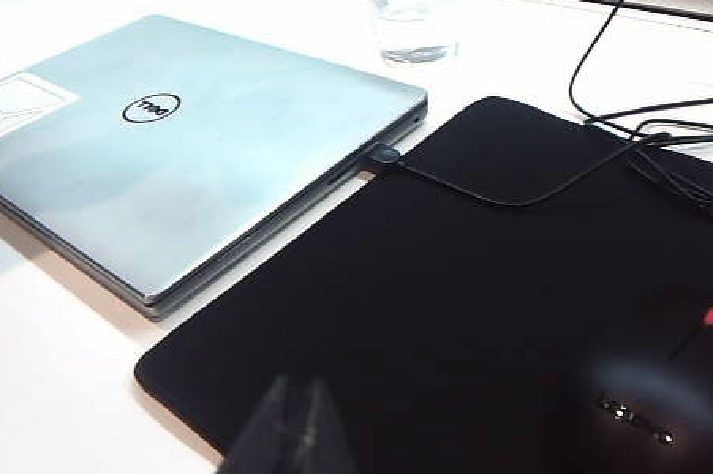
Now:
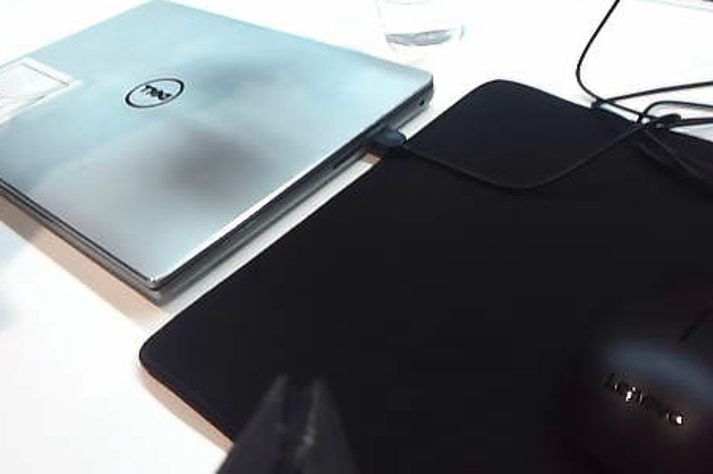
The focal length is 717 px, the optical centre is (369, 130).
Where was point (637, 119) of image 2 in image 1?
[629, 137]
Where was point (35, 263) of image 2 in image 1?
[33, 278]
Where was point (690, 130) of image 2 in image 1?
[681, 148]
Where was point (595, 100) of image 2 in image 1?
[587, 117]
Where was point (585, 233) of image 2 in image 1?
[577, 250]
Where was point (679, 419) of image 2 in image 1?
[667, 438]
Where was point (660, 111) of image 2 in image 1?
[651, 129]
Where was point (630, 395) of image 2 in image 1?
[619, 414]
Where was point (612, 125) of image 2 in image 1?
[604, 143]
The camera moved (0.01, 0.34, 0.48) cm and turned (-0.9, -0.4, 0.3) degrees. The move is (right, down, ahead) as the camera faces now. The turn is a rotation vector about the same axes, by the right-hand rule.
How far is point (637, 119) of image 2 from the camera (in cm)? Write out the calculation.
Match in image 1: (629, 137)
Lens distortion: small
With the camera's turn undone = (629, 137) rotated by (0.9, 0.4, -0.3) degrees = (635, 124)
Parallax in y = 124 - 119 = 5 px, too small to triangulate
Depth ≈ 42.4 cm
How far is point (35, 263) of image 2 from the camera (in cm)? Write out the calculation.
Match in image 1: (33, 278)
Lens distortion: small
With the camera's turn undone = (33, 278) rotated by (0.9, 0.4, -0.3) degrees = (41, 268)
Parallax in x = 41 - 35 = 6 px, too small to triangulate
Depth ≈ 38.2 cm
